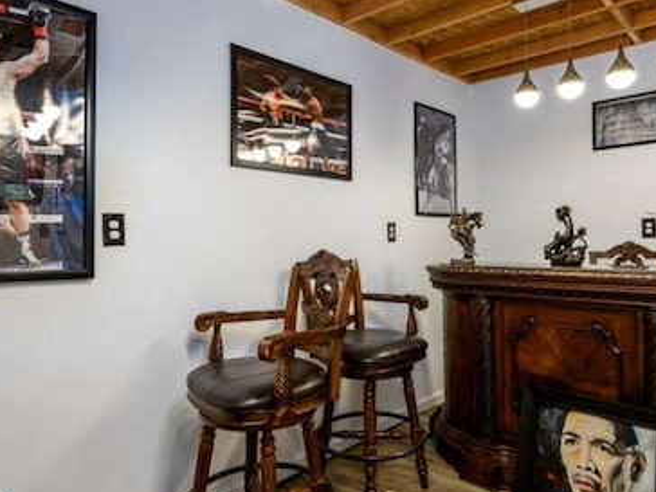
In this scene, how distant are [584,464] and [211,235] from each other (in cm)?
192

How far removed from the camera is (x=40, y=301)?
71.0 inches

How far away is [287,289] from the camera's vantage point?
2577 millimetres

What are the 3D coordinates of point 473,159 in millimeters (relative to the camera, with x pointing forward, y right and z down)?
(4039, 1254, -742)

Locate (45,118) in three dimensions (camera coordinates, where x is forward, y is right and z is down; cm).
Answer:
(180, -101, -46)

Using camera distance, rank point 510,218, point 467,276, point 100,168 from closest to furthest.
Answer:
point 100,168 < point 467,276 < point 510,218

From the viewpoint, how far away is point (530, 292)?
7.18ft

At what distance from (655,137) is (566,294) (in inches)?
71.6

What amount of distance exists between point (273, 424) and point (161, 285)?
84 cm

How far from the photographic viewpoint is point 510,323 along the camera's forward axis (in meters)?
2.31

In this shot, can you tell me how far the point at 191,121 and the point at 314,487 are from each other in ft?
5.33

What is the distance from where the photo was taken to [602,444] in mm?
1930

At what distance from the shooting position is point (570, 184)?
11.5 feet

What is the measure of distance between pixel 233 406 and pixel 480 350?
1.34 m

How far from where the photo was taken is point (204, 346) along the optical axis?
2.26 meters

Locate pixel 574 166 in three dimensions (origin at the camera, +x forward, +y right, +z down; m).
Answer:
(3.49, 1.86, -0.60)

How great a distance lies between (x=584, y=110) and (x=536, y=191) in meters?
0.68

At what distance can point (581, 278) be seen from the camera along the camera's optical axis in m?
2.01

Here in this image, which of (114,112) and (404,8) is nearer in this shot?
(114,112)

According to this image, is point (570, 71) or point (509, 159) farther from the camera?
point (509, 159)

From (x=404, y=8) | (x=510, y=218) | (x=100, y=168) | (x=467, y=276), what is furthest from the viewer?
(x=510, y=218)

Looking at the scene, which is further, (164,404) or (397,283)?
(397,283)

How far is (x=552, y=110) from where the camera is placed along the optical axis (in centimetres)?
359
